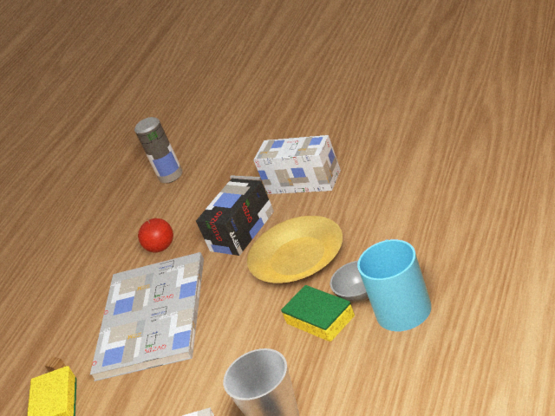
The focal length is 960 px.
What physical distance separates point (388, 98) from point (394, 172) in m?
0.262

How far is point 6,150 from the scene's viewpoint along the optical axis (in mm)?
2321

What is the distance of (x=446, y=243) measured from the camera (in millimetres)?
1537

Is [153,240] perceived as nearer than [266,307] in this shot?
No

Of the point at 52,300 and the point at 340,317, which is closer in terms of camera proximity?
the point at 340,317

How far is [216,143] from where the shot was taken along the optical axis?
6.646 ft

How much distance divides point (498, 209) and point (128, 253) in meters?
0.693

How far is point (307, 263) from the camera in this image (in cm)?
160.4

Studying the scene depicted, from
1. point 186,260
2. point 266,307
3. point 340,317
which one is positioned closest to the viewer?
point 340,317

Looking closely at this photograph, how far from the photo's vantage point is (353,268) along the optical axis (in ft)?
5.006

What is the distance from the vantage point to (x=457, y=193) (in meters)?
1.628

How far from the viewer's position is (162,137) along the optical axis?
190.6cm

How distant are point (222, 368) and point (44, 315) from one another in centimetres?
42.7

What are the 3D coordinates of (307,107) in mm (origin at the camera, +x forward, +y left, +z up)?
(2024, -63, 214)

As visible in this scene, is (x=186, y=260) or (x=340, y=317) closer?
(x=340, y=317)

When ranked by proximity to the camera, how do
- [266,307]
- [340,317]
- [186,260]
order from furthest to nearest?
1. [186,260]
2. [266,307]
3. [340,317]

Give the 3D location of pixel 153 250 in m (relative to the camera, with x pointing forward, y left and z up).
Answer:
(1.754, 0.228, -0.079)

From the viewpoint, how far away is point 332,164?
176.1 cm

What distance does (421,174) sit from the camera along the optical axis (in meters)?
1.705

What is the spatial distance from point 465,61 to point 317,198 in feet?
1.567

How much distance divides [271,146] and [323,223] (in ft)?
0.682

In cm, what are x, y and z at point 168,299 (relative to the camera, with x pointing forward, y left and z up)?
(162.9, 18.5, -15.5)

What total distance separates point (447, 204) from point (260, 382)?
0.475 meters
